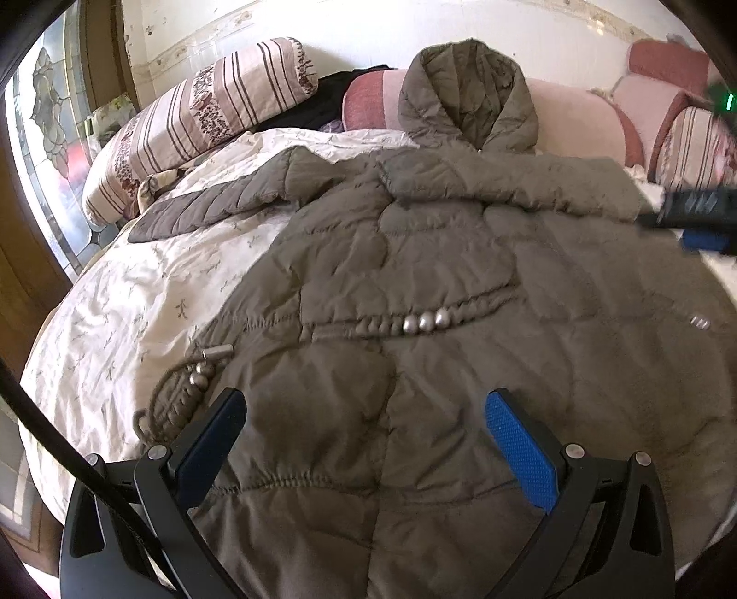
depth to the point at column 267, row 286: 7.4 in
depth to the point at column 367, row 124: 21.4 in
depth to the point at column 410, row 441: 4.2 in
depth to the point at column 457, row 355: 5.5 in
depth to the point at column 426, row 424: 4.5 in
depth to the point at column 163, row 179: 20.2 in
